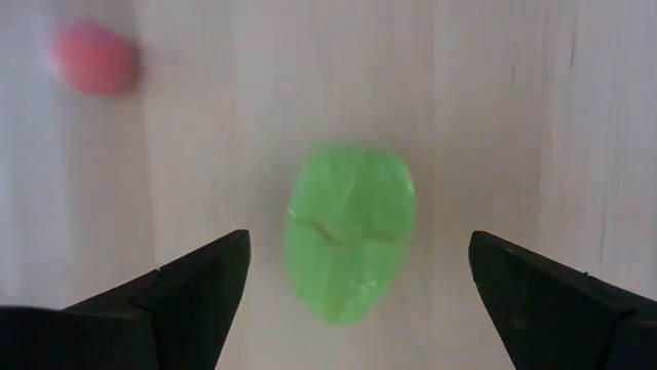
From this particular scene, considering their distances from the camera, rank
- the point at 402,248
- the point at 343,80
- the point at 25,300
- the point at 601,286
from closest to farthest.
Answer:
1. the point at 601,286
2. the point at 402,248
3. the point at 343,80
4. the point at 25,300

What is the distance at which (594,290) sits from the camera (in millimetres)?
65

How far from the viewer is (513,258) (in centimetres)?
8.3

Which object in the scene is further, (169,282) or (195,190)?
(195,190)

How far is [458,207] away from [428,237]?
19 mm

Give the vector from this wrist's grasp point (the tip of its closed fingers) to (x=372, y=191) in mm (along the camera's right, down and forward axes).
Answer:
(5, -18, 16)

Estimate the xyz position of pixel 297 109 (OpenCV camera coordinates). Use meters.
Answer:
(-0.016, -0.037, 0.155)

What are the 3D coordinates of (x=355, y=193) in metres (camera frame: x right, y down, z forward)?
(0.009, 0.002, 0.125)

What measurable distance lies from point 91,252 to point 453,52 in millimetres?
206

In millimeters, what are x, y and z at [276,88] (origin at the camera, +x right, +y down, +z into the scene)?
(-26, -47, 155)

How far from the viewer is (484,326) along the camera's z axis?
0.499ft

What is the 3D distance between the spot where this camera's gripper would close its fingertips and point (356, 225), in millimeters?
18

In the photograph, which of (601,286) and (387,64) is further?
(387,64)

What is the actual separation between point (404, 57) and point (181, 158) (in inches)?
4.60

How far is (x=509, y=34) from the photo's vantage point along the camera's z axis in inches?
5.55

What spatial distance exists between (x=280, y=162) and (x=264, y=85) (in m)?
0.037

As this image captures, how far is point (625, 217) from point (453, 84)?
0.308 feet

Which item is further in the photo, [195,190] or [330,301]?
[195,190]

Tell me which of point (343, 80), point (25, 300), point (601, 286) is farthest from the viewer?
point (25, 300)

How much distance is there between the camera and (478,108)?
0.476ft

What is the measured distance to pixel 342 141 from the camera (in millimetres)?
153

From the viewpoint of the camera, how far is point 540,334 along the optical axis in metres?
0.074

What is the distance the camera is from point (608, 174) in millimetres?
141

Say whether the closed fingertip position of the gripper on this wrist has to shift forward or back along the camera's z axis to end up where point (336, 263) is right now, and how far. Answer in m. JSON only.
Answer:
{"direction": "forward", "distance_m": 0.021}

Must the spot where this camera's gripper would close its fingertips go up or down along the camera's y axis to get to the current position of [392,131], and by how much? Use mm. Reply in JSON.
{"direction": "up", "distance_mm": 45}

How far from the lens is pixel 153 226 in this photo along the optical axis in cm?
17.0

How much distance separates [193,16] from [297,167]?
0.285ft
